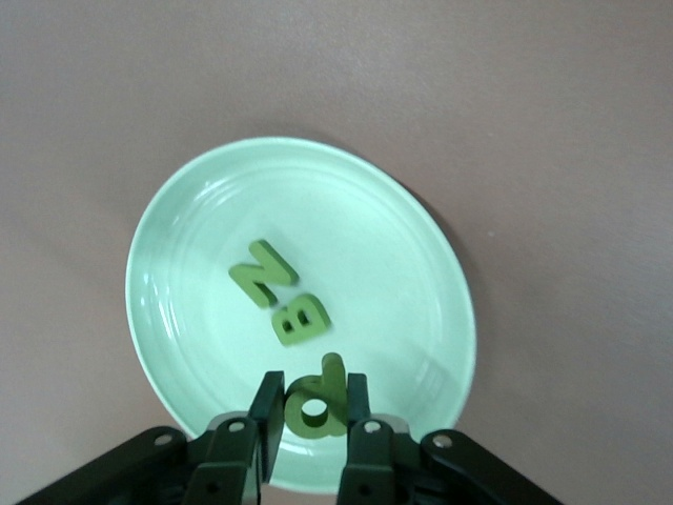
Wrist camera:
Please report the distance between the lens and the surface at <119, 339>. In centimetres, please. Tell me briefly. Somewhere near 28.9 centimeters.
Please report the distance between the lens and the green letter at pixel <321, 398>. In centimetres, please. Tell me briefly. Somewhere near 15.0 centimeters.
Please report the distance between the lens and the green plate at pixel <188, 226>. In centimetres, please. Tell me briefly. Somewhere near 23.8 centimeters.
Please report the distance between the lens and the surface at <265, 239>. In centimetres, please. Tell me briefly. Somewhere near 23.3 centimeters.
